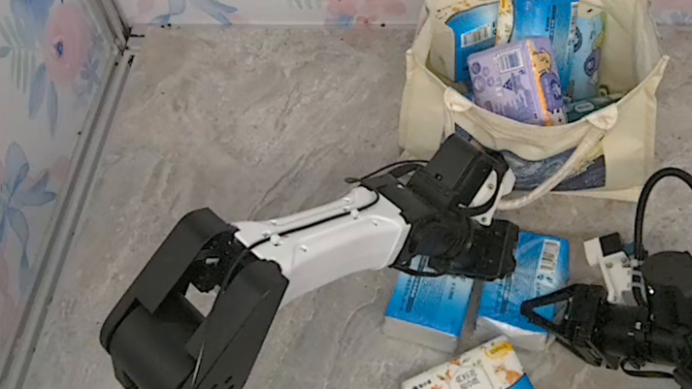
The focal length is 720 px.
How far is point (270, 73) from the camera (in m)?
1.179
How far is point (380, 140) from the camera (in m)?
1.096
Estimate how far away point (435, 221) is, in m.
0.691
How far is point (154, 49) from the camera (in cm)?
121.8
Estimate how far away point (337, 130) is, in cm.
110.7
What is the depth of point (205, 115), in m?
1.123
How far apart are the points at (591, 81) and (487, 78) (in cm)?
19.9
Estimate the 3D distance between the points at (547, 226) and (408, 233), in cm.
39.3
